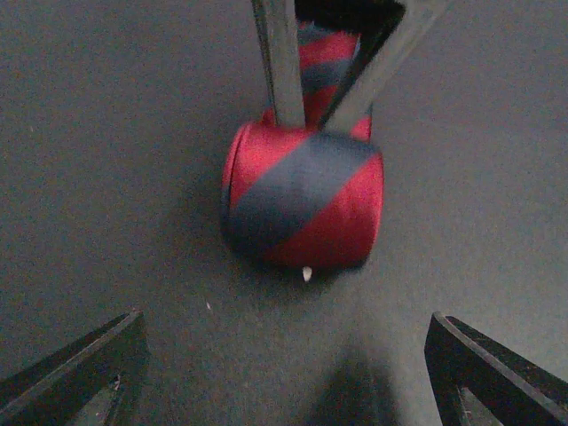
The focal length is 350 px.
[request] The spot at pixel (x=155, y=168) or the spot at pixel (x=154, y=293), farther from camera?
[reply] The spot at pixel (x=155, y=168).
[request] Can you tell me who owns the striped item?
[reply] No, I can't tell from the photo.
[request] The spot at pixel (x=406, y=234): how much farther than the spot at pixel (x=313, y=251)? Report lengths in cm. A rough figure will do.
[reply] 3cm.
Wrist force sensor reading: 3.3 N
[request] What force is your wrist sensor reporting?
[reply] My wrist force sensor is reporting 3.3 N.
[request] How far away does the spot at pixel (x=234, y=184) sit from the point where this was shot? Report lengths in cm. A rough figure will do.
[reply] 11cm.
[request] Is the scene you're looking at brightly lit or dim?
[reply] The scene is dim, with a dark surface and muted light.
[request] How do the small coil at (x=302, y=209) and the spot at pixel (x=417, y=201) compare, which is closer to the camera?
[reply] The small coil at (x=302, y=209).
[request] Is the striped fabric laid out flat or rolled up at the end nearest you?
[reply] It's rolled up.
